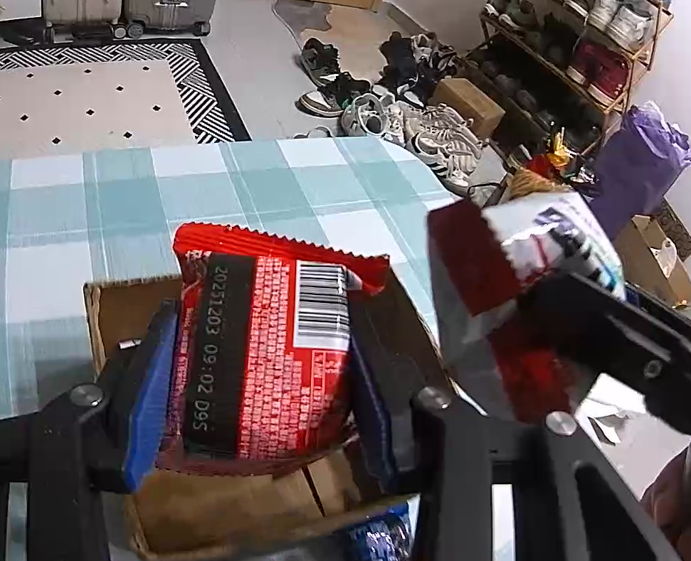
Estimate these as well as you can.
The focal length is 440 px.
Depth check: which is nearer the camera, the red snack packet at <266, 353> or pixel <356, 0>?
the red snack packet at <266, 353>
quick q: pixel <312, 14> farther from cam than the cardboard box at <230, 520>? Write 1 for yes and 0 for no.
1
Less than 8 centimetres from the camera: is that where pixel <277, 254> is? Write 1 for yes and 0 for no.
0
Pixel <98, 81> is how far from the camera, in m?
1.302 metres
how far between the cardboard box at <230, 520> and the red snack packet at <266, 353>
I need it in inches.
10.9 inches
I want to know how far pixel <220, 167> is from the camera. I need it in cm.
51.9 centimetres
